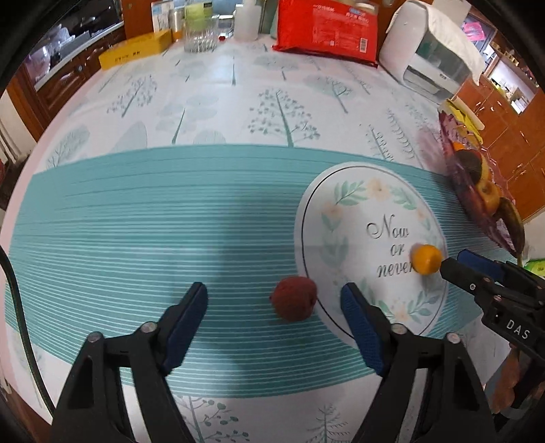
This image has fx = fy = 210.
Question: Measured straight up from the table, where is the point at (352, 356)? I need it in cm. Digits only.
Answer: 0.0

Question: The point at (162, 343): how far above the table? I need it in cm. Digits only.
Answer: 7.5

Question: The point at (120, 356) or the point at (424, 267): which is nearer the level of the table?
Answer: point at (424, 267)

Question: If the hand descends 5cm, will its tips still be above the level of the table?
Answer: no

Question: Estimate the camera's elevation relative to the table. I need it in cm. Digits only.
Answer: 15.7

